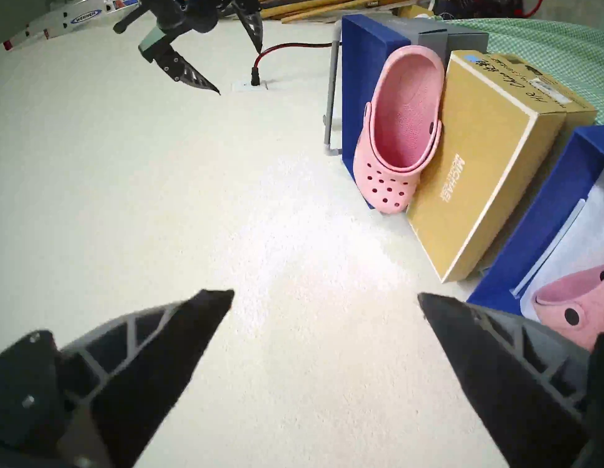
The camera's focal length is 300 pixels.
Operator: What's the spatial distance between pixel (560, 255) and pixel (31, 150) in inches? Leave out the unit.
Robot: 46.8
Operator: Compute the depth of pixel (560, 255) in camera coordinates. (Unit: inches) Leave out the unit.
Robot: 12.4
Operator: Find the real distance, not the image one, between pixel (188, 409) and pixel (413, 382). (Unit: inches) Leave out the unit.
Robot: 12.1
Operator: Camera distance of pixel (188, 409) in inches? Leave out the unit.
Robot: 15.2
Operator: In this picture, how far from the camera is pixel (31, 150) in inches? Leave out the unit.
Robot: 29.4
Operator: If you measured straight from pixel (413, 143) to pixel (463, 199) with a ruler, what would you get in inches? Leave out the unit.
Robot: 4.1
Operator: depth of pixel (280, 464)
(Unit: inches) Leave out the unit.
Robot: 13.7
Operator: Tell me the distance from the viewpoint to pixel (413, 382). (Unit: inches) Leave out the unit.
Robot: 15.9
